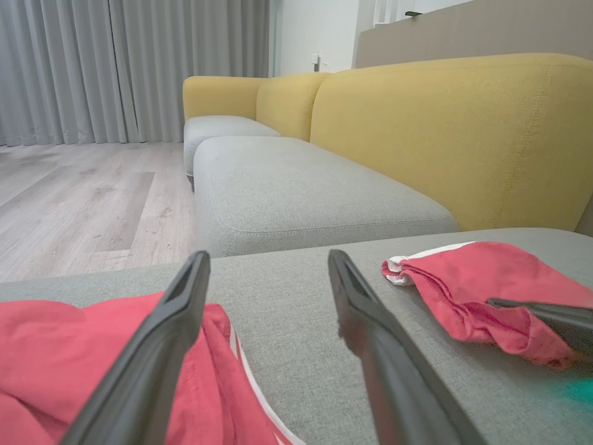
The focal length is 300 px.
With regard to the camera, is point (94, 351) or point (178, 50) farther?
point (178, 50)

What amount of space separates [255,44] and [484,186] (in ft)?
10.53

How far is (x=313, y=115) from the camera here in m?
1.58

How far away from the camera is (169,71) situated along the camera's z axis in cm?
302.5

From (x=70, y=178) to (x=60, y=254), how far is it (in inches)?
43.04

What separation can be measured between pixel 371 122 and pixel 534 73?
1.695 feet

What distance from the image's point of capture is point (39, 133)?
9.092 feet

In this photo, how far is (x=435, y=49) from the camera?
4.052 feet

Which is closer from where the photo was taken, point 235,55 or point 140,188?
point 140,188

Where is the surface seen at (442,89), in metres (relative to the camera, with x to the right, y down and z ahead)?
(0.374, -0.343, 0.822)

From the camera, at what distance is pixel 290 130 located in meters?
1.81

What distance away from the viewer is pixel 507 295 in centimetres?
27.2

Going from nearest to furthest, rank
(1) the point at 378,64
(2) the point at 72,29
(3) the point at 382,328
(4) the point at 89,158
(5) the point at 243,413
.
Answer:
(3) the point at 382,328, (5) the point at 243,413, (1) the point at 378,64, (4) the point at 89,158, (2) the point at 72,29

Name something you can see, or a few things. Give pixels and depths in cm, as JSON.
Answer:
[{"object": "yellow sofa", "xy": [459, 135], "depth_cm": 76.4}]

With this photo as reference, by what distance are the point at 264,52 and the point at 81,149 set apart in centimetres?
211.9

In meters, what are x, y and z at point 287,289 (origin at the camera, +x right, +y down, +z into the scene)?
(-0.010, 0.070, 0.311)

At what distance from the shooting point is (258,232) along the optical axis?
559 millimetres

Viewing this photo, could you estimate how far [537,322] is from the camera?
216 mm
